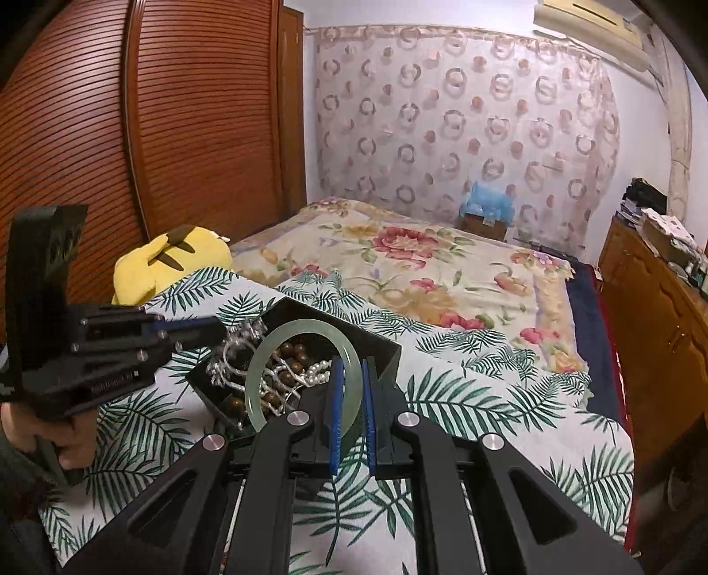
### Point (x=278, y=253) and point (x=133, y=271): distance?
a. 53.8 cm
b. 104.9 cm
c. 204.5 cm
a.

### ok so point (x=501, y=92) and point (x=336, y=456), which one is further away from the camera in this shot
a. point (x=336, y=456)
b. point (x=501, y=92)
b.

### does point (x=487, y=232) sit closer to the lens than point (x=396, y=276) does
a. No
b. Yes
a.

### does point (x=155, y=133) sit further than 50 cm away from the lens
a. Yes
b. No
a.

